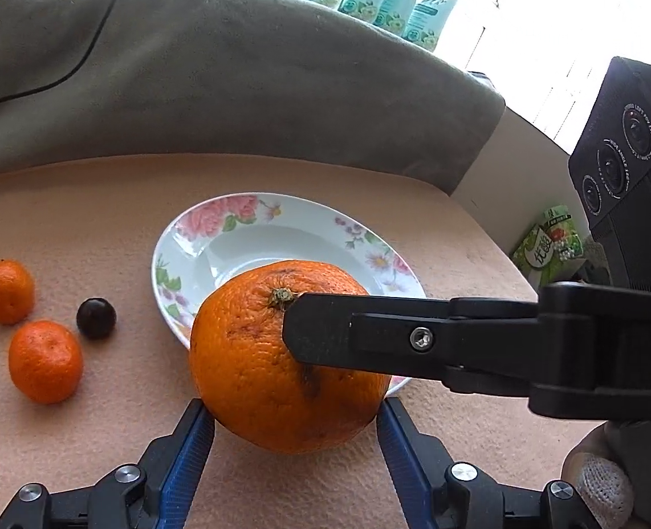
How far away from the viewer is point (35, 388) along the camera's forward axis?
10.9 centimetres

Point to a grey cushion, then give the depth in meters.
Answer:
[188, 66], 0.243 meters

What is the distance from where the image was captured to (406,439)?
0.087 m

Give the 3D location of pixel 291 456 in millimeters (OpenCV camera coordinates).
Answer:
(-16, 92, 150)

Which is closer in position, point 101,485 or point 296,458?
point 101,485

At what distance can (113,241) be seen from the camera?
0.712ft

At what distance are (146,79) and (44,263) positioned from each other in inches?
6.46

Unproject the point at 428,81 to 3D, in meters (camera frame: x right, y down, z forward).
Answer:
(0.125, -0.220, 0.364)

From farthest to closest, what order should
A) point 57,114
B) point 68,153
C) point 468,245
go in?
1. point 468,245
2. point 68,153
3. point 57,114

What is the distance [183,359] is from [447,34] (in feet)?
4.828

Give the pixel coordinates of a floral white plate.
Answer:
(188, 232)

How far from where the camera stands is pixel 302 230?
27.3 centimetres

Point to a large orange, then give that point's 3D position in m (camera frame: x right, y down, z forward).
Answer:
(257,369), at (-0.019, 0.029, 0.093)

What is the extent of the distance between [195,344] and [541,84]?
203.6cm

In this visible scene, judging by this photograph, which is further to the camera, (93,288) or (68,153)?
(68,153)

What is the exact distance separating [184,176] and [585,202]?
0.994ft

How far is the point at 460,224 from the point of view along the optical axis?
1.463 feet

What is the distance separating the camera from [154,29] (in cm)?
21.2

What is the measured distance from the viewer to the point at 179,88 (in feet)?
0.825

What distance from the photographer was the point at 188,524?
109 millimetres
